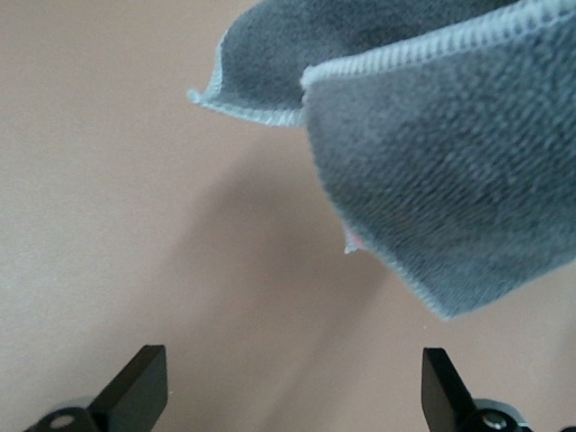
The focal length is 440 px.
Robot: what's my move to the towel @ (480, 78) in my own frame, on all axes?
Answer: Should be 0.049 meters right, 0.095 meters up and 0.049 meters back.
